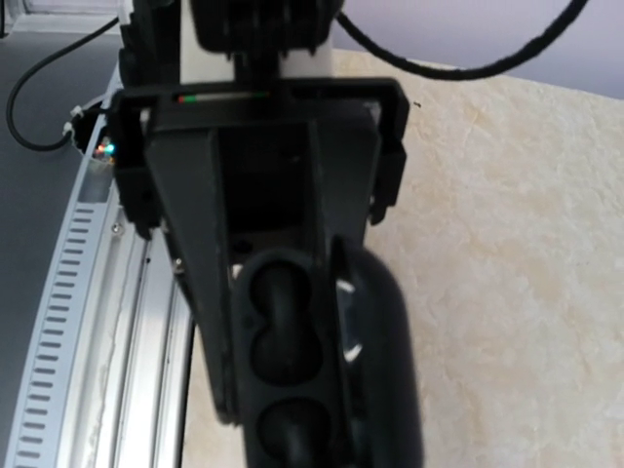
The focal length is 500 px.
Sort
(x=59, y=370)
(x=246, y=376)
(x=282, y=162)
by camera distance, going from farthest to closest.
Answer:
(x=59, y=370) > (x=282, y=162) > (x=246, y=376)

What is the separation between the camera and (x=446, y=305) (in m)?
0.440

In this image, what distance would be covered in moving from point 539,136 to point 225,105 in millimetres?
548

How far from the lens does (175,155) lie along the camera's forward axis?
133 mm

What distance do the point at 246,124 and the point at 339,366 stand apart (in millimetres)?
74

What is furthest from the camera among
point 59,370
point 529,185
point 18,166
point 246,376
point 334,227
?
point 529,185

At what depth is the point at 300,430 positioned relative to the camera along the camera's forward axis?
101mm

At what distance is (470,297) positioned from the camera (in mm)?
448

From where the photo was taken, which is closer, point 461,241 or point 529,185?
point 461,241

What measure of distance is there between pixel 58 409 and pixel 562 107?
68.3 cm

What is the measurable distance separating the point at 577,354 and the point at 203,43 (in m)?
0.450

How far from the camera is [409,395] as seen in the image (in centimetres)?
9.0

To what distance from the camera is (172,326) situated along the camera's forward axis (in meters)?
0.395

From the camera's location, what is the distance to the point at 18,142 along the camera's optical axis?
1.536 ft

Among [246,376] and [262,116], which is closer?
[246,376]

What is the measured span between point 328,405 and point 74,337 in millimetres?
334

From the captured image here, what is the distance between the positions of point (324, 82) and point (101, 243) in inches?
12.84

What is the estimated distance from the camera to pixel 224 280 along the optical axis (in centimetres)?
12.4

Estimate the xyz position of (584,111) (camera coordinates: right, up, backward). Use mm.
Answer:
(389, 172, -633)

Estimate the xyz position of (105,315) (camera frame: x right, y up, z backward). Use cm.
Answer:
(-16.5, -6.7, -38.9)

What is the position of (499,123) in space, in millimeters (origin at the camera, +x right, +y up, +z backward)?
(238, 137, -585)

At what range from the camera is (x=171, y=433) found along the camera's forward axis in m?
0.350

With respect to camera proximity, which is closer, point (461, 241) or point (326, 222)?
point (326, 222)
